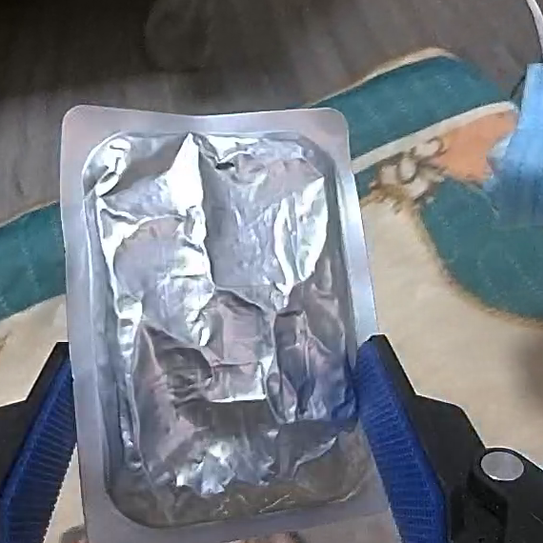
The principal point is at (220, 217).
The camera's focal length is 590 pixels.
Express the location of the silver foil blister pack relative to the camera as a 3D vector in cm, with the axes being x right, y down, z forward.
(-0.1, 2.0, 11.3)

